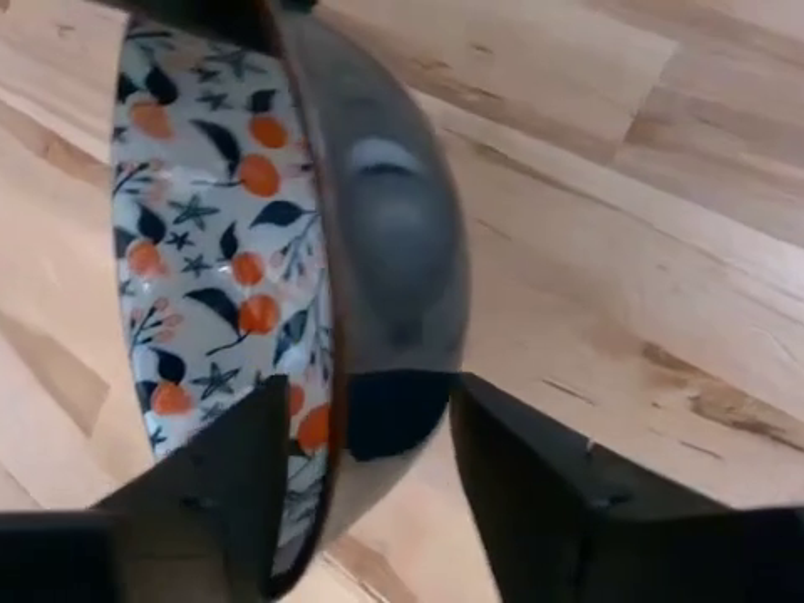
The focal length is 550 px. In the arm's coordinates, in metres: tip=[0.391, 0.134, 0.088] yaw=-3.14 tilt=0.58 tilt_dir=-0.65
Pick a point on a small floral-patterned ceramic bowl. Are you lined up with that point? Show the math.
Small floral-patterned ceramic bowl: pixel (283, 193)
Going straight down, the gripper lands at: (483, 351)
Gap right in the picture ≈ -0.044 m
Gap up in the picture ≈ 0.049 m
Picture right, in the arm's axes = (cos(yaw), sin(yaw)) = (cos(-3.14), sin(-3.14)) = (-1.000, -0.002)
Picture up, in the arm's axes = (-sin(yaw), cos(yaw)) = (0.002, -1.000)
Move = gap right × picture right + gap up × picture up = -0.044 × (-1.000, -0.002) + 0.049 × (0.002, -1.000) = (0.044, -0.049) m
Goal = tip + move = (0.391, 0.134) + (0.044, -0.049) = (0.435, 0.085) m
Length of the move = √(0.044² + (-0.049)²) = 0.066 m
Lined up (within 0.02 m)? 0.066 ≥ 0.02, so no
